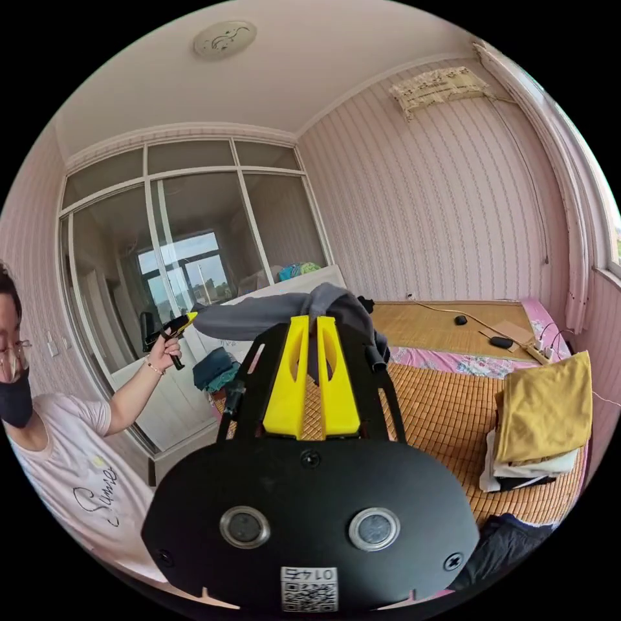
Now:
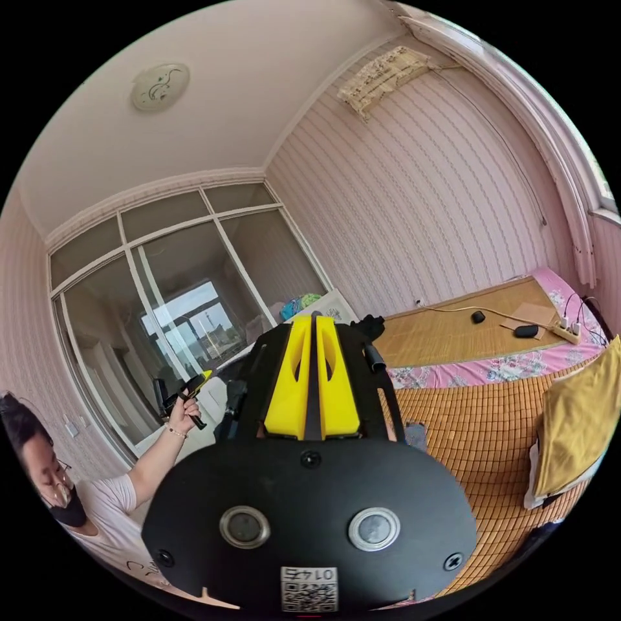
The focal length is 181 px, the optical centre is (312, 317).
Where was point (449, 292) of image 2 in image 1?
[440, 294]
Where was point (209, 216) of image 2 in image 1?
[234, 167]
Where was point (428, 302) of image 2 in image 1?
[419, 298]
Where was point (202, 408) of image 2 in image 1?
[184, 346]
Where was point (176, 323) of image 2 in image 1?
[179, 264]
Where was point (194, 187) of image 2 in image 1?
[226, 137]
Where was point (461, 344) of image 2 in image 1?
[440, 338]
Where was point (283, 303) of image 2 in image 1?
[282, 266]
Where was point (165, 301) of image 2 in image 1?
[173, 240]
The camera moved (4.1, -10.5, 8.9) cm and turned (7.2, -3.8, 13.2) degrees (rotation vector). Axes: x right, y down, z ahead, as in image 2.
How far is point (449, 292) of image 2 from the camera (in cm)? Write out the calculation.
In image 1: (440, 294)
Lens distortion: too large to triangulate
Depth ≈ 141.4 cm
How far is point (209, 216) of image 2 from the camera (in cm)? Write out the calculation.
In image 1: (234, 167)
Lens distortion: too large to triangulate
Depth ≈ 149.4 cm
